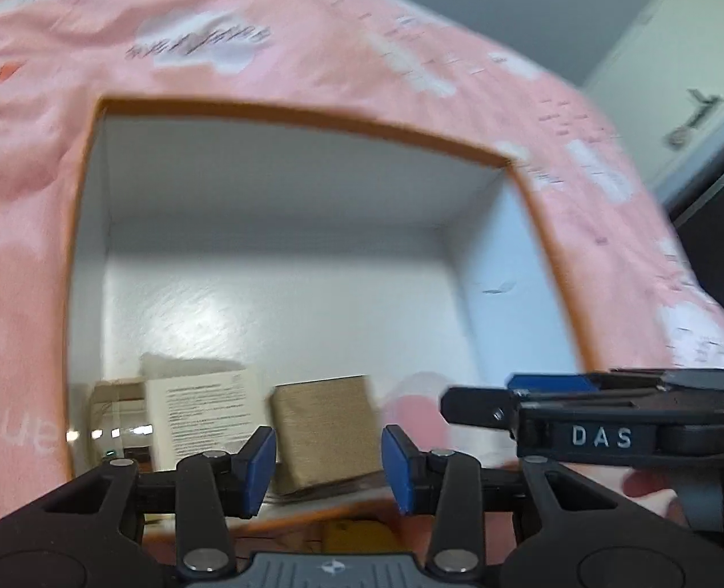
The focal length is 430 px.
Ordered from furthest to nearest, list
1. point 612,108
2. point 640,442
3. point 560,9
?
1. point 612,108
2. point 560,9
3. point 640,442

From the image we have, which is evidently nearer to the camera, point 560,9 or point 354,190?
point 354,190

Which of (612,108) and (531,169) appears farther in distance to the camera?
(612,108)

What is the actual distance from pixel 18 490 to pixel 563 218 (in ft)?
2.214

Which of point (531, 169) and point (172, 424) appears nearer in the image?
point (172, 424)

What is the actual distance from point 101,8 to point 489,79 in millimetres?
802

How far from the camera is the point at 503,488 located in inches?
3.57

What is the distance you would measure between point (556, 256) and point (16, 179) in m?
0.390

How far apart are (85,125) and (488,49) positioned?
1.092 m

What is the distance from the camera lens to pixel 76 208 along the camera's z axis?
5.93 inches

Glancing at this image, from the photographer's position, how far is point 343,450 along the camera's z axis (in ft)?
0.732

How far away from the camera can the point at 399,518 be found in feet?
0.826

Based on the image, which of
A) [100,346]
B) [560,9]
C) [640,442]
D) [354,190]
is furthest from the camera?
[560,9]

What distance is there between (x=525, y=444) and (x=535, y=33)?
8.164 feet

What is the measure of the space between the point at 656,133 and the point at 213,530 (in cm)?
254.0

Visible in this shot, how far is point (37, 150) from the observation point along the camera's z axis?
23.9 cm

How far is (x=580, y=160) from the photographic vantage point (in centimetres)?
83.2

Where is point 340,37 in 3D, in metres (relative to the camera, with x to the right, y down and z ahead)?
(-0.023, -0.341, 0.493)

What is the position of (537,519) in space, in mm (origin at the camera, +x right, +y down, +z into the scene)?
(35, 43, 70)

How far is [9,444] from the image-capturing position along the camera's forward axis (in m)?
0.136

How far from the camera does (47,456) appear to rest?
15.0cm

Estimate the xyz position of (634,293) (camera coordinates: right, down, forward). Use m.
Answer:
(0.303, -0.008, 0.405)

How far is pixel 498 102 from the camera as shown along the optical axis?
0.800 meters
